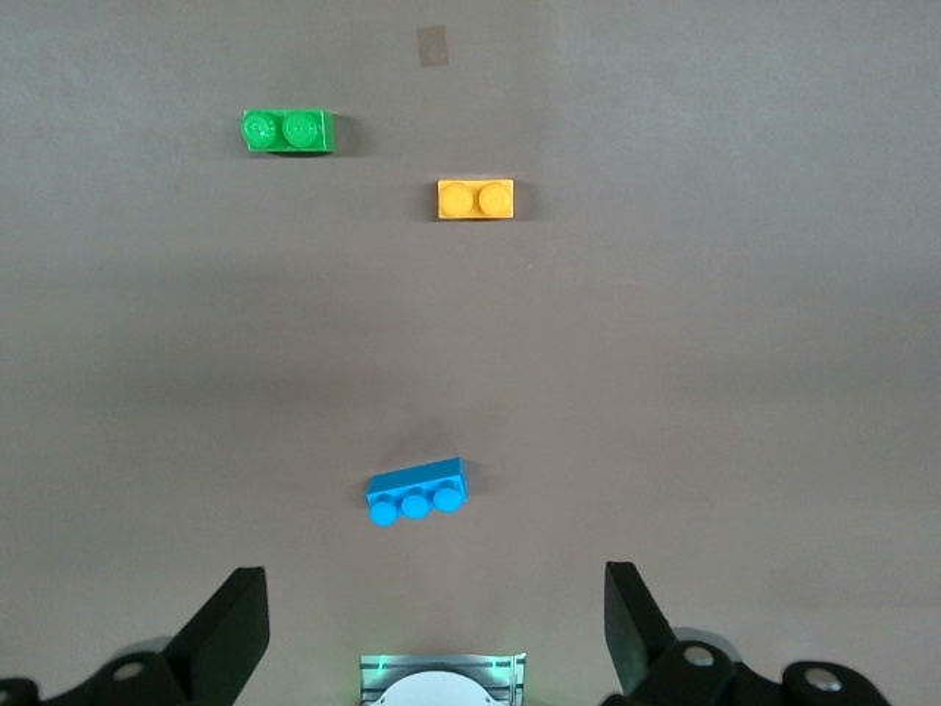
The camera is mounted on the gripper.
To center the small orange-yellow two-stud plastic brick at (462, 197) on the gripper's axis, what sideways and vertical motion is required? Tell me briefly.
The gripper should go 0.1 cm left and 16.7 cm up.

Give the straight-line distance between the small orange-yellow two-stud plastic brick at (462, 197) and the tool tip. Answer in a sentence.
The Euclidean distance from the gripper fingertips to the small orange-yellow two-stud plastic brick at (462, 197) is 35.6 cm.

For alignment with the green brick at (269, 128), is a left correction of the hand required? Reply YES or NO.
YES

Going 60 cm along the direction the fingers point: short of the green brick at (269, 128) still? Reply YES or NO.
NO

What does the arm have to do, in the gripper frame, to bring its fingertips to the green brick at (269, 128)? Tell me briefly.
Shift 14.9 cm left, 21.6 cm up and 29.4 cm forward.

